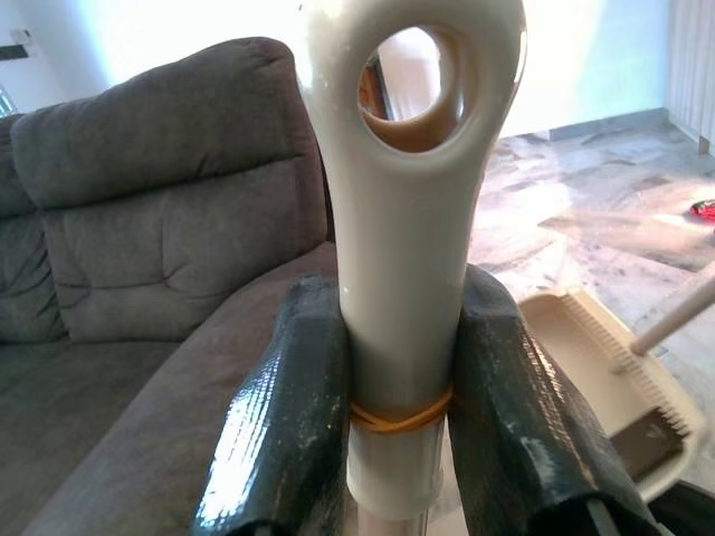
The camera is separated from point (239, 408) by 61 millimeters.
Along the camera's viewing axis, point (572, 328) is 595 millimeters out.
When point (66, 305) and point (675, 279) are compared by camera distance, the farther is point (675, 279).
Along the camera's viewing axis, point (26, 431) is 806 millimeters out.
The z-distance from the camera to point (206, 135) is 828 millimeters.
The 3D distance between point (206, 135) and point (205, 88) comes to 81 millimeters.
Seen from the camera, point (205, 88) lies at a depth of 812 millimeters.
